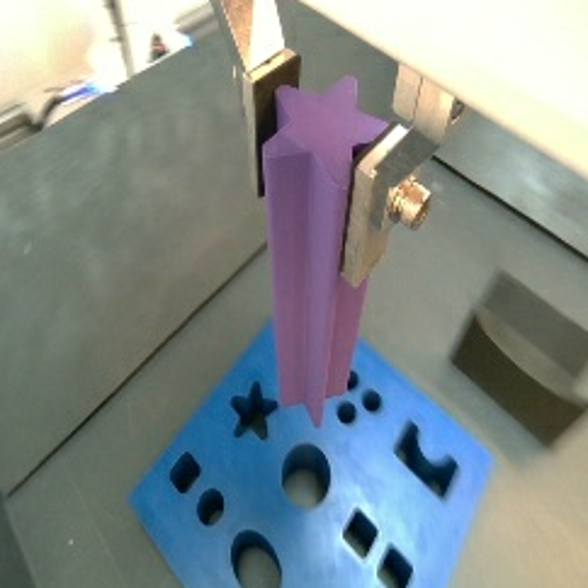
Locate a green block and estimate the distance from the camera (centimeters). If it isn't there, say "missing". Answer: missing
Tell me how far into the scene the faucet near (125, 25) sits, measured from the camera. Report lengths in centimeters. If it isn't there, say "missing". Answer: missing
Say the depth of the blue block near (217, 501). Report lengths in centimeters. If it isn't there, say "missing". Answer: 33.3 cm from the camera.
